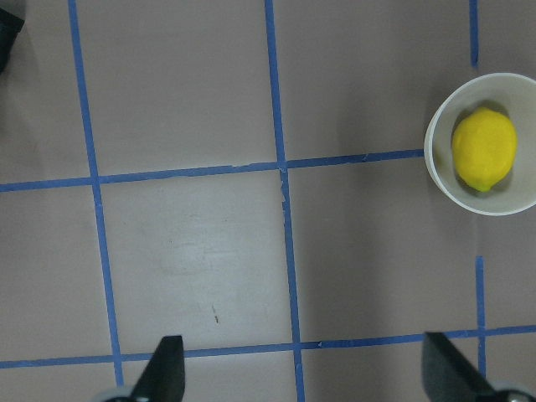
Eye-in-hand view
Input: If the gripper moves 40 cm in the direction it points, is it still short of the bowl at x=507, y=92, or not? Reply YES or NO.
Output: NO
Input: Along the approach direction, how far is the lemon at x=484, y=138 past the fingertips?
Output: Roughly 27.3 cm.
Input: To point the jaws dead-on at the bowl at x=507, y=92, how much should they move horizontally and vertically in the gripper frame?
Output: Shift 25.2 cm right and 15.1 cm up.
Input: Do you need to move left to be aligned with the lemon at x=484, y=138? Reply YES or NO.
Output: NO
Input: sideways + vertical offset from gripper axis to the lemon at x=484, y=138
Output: Shift 22.2 cm right and 9.9 cm up.
